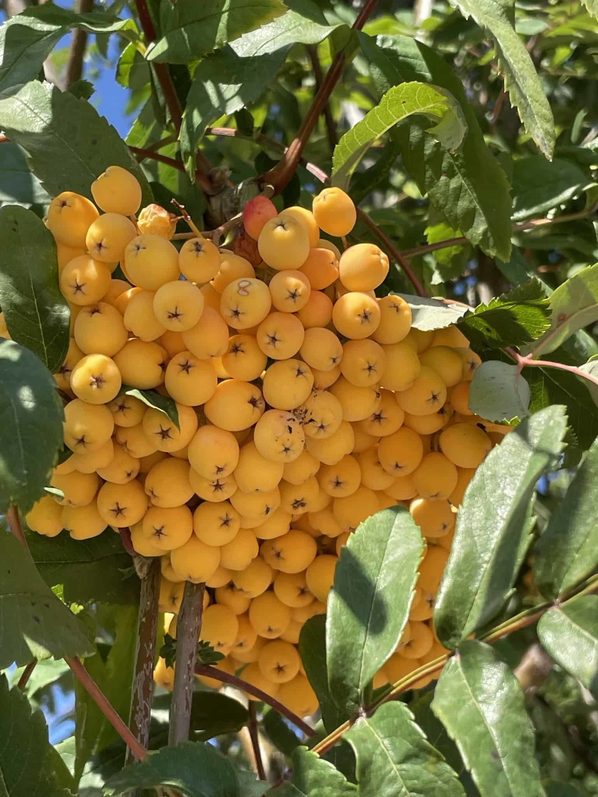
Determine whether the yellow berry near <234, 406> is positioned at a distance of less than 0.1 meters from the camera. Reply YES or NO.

NO.

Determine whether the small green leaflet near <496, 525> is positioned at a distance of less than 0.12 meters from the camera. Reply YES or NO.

NO.

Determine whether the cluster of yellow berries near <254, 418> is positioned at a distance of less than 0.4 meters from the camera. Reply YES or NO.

YES.

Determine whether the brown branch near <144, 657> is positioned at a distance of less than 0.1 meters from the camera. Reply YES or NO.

NO.

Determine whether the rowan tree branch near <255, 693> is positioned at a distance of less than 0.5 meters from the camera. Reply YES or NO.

YES.

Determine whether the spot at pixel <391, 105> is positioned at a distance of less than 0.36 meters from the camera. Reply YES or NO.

YES.

